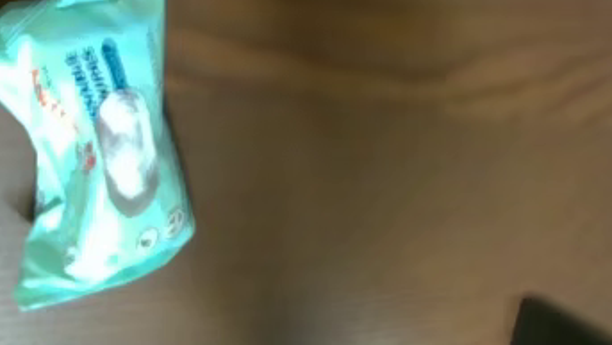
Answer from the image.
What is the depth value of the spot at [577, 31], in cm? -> Estimated at 37.8 cm.
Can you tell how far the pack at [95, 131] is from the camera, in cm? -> 18.2 cm from the camera.
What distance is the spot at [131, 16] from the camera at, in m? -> I'd say 0.185 m.
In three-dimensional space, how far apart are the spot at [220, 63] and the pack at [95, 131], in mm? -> My estimate is 75 mm.
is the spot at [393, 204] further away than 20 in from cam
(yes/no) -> No.
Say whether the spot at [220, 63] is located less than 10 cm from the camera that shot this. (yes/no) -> No.
